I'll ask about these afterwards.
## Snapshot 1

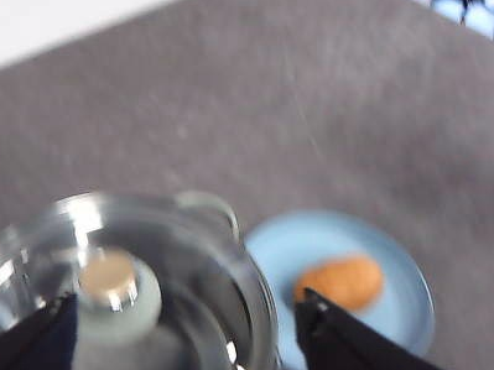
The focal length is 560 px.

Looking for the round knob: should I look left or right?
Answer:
left
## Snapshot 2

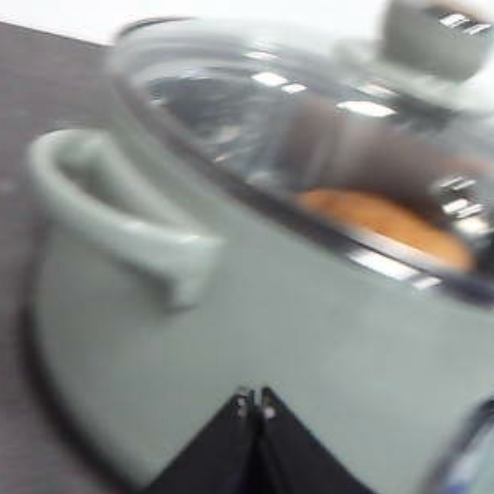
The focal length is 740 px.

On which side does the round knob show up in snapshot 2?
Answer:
right
